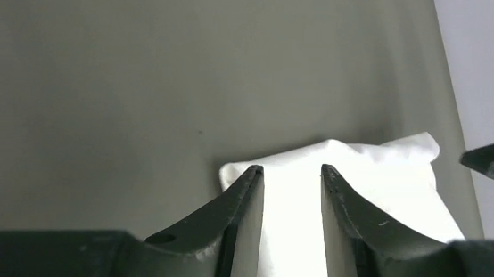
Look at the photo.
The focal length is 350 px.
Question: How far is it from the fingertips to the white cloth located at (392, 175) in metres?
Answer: 0.197

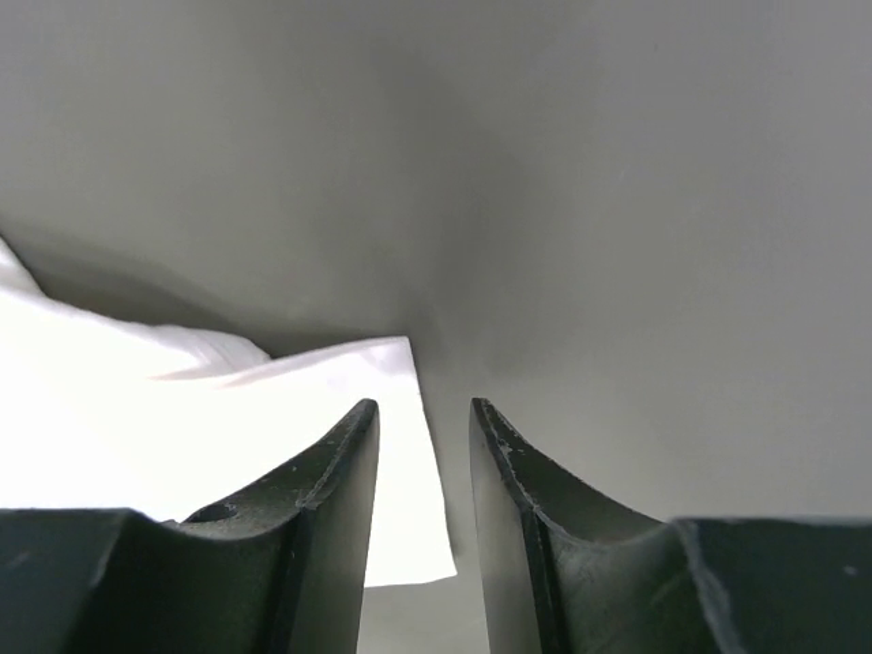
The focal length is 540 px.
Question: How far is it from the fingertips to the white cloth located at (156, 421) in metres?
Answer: 0.092

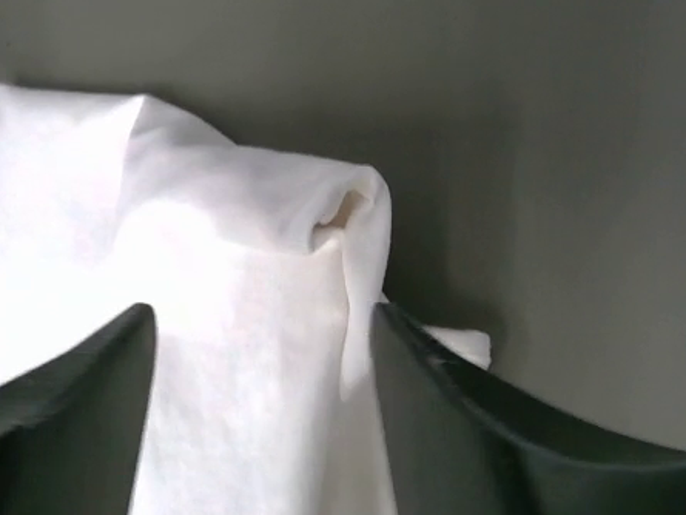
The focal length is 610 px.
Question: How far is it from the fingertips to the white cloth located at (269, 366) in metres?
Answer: 0.061

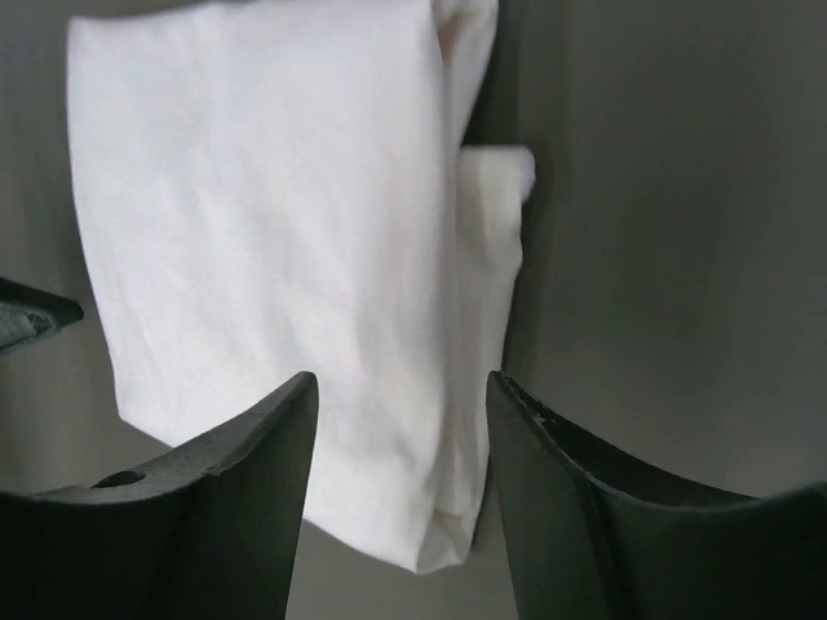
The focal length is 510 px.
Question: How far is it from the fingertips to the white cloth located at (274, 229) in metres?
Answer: 0.091

